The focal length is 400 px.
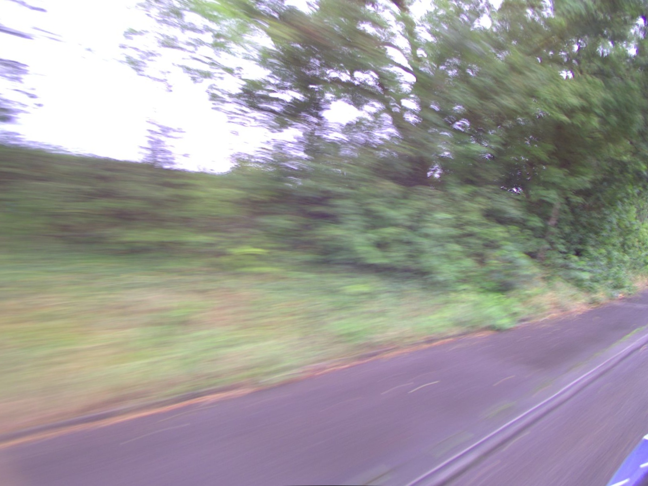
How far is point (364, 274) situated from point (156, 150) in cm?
327

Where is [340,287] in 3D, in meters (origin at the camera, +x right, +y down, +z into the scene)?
(0.24, 0.59, 5.56)

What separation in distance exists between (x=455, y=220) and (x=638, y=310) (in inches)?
182

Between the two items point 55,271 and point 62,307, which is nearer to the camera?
point 62,307

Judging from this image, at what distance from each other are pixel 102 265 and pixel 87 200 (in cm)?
78

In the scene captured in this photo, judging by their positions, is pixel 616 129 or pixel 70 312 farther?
pixel 616 129

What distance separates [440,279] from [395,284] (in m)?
0.83

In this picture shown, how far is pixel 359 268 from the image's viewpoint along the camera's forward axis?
20.6 feet

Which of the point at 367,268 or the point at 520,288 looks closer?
the point at 367,268

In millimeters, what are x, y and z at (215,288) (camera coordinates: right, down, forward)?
(-1267, 507, 4741)

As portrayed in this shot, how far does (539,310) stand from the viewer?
716 cm

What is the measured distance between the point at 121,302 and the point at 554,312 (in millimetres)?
7203

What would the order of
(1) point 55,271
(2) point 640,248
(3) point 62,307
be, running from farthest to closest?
(2) point 640,248
(1) point 55,271
(3) point 62,307

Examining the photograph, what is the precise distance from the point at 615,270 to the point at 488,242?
219 inches

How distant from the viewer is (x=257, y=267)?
214 inches

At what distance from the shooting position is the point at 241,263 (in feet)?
16.1

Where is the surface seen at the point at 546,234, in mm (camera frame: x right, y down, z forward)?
(6164, -236, 10945)

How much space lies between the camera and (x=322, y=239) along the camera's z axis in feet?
18.4

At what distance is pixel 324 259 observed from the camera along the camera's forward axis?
607cm

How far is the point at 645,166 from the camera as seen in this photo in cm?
1231

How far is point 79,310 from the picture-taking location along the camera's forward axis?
3772 mm

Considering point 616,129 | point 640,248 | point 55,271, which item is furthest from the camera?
point 640,248

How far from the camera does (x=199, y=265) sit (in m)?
4.96
